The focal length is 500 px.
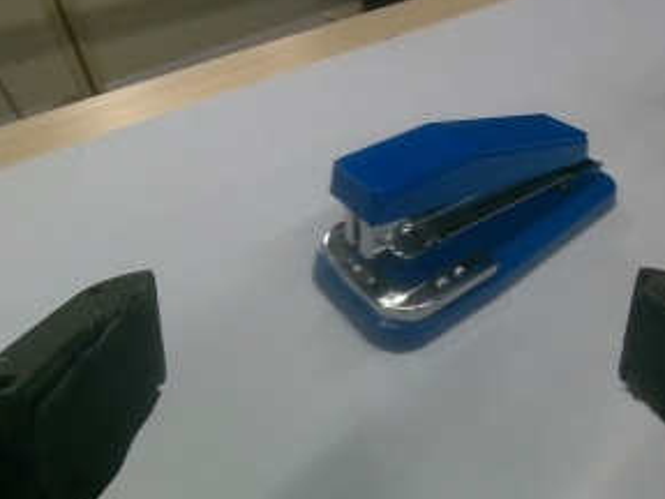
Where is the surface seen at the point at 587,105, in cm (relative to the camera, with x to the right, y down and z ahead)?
(14.7, -8.3, 28.5)

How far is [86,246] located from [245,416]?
0.374 feet

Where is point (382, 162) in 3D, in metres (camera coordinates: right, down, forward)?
(0.015, -0.026, 0.152)

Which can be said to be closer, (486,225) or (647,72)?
(486,225)

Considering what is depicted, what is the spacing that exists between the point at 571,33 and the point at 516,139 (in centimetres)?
24.0

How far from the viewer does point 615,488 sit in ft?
0.44

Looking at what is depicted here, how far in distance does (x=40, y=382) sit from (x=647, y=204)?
0.786 feet

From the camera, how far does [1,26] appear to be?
1.13 m

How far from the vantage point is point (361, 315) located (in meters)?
0.17

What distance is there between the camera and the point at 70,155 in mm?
271

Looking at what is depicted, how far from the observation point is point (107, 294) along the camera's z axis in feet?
0.27

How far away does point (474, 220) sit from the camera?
0.593 ft

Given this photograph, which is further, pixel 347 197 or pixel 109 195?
pixel 109 195

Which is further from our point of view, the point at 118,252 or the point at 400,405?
the point at 118,252

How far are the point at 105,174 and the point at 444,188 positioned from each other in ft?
0.59

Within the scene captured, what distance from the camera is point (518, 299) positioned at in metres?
0.18

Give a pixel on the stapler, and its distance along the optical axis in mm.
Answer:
(462, 218), 180 mm

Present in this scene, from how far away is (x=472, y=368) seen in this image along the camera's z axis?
164 millimetres
